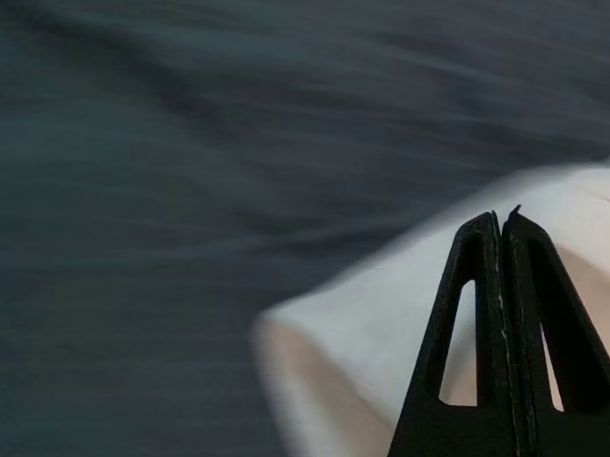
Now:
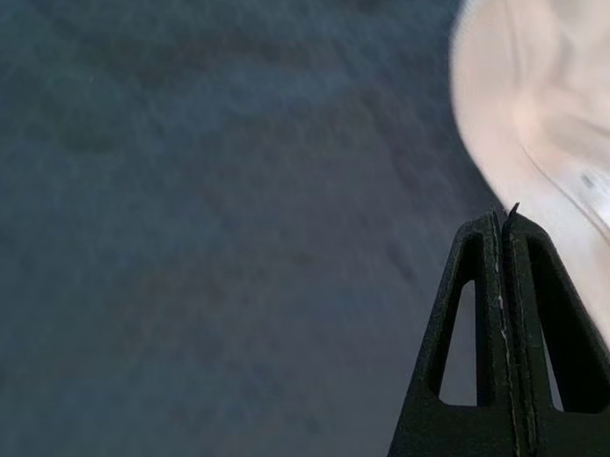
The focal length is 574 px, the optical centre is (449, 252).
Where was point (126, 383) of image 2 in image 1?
out of view
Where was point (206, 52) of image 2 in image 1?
out of view
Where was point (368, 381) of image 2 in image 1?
out of view
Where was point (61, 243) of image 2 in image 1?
out of view
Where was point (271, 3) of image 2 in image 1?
out of view
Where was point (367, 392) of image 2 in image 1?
out of view
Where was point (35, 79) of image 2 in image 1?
out of view
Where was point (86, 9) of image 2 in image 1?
out of view
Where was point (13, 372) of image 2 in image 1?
out of view
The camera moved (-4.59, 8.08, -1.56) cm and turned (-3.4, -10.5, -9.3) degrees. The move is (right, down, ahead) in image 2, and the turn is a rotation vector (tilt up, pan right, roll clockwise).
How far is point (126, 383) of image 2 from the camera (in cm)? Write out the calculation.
Match in image 1: out of view, so can't triangulate
Depth by eye ≈ 15.9 cm
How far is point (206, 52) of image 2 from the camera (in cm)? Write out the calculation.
Match in image 1: out of view, so can't triangulate
Depth by eye ≈ 15.5 cm
